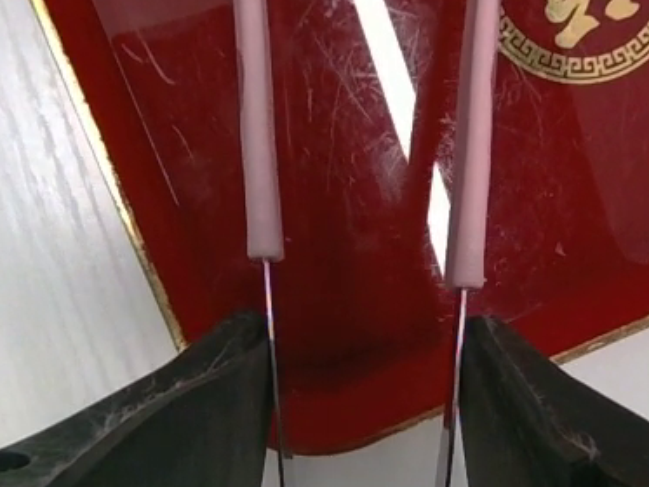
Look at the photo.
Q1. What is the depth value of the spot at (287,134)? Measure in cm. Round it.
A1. 18

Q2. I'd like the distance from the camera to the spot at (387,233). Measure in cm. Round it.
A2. 18

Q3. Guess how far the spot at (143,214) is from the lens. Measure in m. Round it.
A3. 0.17

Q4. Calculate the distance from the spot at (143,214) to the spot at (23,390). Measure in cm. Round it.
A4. 6

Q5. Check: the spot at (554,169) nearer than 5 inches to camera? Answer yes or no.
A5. No.

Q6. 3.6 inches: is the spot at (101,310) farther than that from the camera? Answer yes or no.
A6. Yes.

